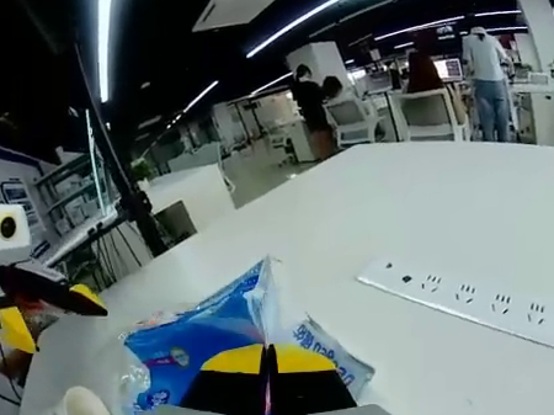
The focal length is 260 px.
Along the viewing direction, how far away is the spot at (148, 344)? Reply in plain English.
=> It's 0.147 metres away.
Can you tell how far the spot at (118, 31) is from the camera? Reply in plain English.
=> 2.160 metres.
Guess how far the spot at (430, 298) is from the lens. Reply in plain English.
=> It's 0.217 metres away.
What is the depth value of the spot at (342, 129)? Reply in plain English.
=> Depth: 2.757 metres.
